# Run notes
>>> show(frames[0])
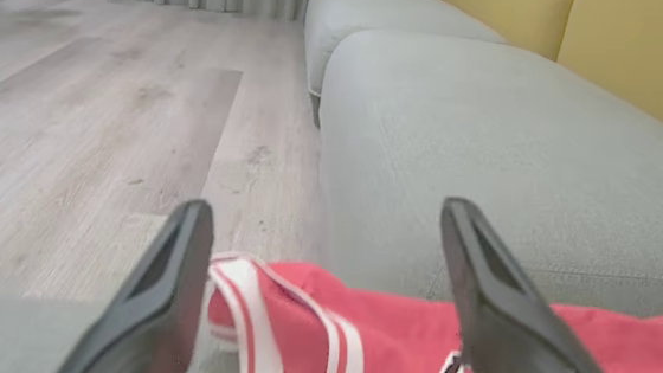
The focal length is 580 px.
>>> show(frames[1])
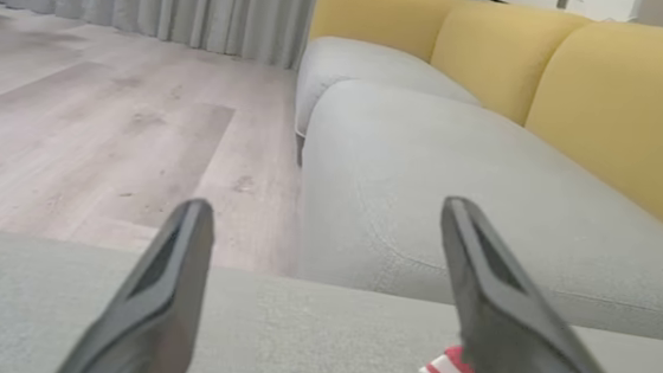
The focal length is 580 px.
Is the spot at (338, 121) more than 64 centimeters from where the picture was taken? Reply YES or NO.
YES
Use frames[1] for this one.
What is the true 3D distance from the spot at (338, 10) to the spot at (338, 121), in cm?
174.8 centimeters
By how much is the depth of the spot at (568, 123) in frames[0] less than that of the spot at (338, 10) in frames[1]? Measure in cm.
197.0 centimeters
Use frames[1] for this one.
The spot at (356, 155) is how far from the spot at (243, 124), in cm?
131.7 centimeters
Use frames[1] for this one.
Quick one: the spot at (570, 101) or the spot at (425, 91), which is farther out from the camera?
the spot at (425, 91)
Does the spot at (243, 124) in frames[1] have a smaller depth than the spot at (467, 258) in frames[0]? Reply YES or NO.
NO
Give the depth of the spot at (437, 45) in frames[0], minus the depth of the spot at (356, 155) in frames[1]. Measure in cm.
35.4 centimeters
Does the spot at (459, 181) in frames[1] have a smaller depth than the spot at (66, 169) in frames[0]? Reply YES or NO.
YES
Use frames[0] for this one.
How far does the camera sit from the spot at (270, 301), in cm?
28.0 centimeters
